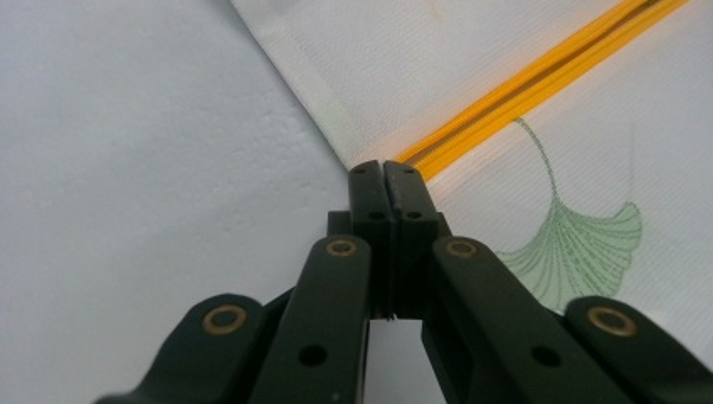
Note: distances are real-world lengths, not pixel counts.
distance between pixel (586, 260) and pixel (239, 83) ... 15 cm
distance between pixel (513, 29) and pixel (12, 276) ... 20 cm
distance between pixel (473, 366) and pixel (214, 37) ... 13 cm
